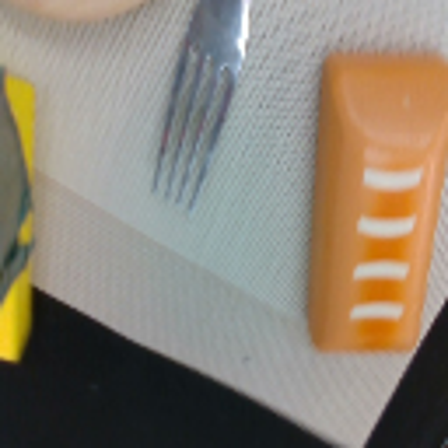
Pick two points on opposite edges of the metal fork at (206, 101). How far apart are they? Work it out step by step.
Physical size ≈ 2.1 cm
Edges: (173, 94), (224, 106)
Size in pixels = √((224 - 173)² + (106 - 94)²) = 52 px
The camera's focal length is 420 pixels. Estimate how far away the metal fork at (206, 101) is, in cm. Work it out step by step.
Depth = focal length · physical size / size in pixels = 420 · 2.1 / 52 = 17.0 cm
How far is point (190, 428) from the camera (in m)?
0.231
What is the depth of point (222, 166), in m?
0.184
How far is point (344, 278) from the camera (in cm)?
17.6
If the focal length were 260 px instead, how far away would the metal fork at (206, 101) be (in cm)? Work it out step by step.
Depth = focal length · physical size / size in pixels = 260 · 2.1 / 52 = 10.5 cm
